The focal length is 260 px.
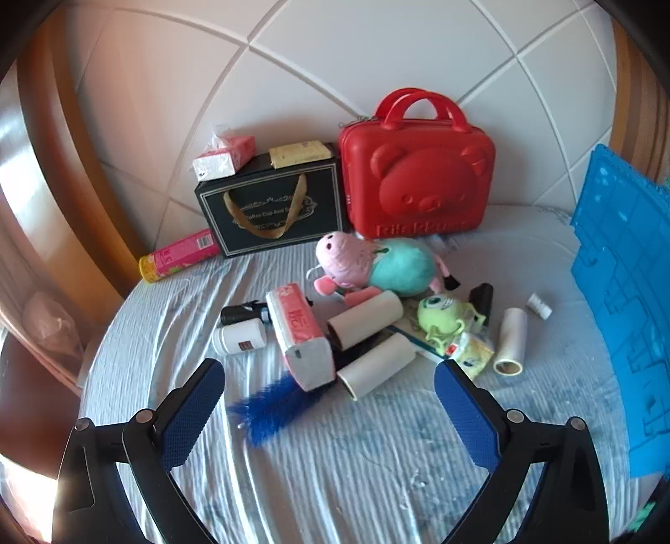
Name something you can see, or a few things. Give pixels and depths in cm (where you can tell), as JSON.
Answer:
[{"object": "black gift box", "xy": [271, 205], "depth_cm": 47.1}, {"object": "pink tissue pack", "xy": [299, 335], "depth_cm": 27.4}, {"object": "pink can", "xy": [179, 255], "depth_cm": 50.6}, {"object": "white bottle", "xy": [238, 339], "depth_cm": 35.9}, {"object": "blue feather", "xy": [271, 408], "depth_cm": 30.4}, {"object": "blue crate", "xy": [624, 301]}]

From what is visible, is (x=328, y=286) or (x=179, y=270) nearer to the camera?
(x=328, y=286)

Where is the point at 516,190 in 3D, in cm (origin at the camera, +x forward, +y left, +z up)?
(57.4, -54.3, 28.1)

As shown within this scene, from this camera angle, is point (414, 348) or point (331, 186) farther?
point (331, 186)

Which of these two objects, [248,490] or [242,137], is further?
[242,137]

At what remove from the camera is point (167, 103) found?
376 mm

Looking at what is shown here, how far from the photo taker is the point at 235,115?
0.433 m

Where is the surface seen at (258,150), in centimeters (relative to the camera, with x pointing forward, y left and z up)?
(49.9, 16.1, 30.2)

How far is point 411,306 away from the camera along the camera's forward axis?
1.272 ft

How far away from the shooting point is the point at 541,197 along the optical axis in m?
0.581

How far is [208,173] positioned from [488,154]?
1.689 feet

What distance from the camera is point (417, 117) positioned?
1.420 feet

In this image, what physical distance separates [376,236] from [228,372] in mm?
368

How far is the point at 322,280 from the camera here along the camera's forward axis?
400 millimetres

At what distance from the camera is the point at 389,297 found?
1.157ft

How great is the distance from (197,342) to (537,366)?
0.577 metres

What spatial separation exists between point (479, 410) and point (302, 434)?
0.288 m

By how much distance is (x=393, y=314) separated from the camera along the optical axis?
0.349m
